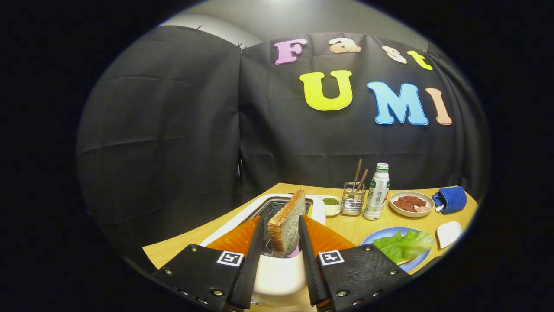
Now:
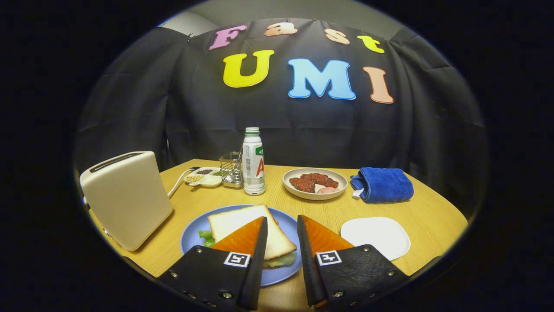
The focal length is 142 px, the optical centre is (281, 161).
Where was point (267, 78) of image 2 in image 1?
[352, 102]
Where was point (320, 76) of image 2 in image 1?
[398, 101]
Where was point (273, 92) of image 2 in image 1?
[360, 118]
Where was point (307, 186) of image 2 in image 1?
[410, 208]
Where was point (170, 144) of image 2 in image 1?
[245, 165]
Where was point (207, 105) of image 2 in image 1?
[294, 128]
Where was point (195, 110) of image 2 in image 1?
[279, 132]
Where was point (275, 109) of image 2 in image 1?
[366, 135]
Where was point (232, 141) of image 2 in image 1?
[324, 167]
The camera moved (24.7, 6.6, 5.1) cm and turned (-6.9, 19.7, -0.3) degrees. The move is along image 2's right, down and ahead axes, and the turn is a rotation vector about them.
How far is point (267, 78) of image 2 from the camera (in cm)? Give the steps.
In image 1: (352, 102)
Lens distortion: too large to triangulate
Depth ≈ 66.0 cm
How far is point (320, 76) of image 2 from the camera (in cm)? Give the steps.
In image 1: (398, 101)
Lens distortion: too large to triangulate
Depth ≈ 61.4 cm
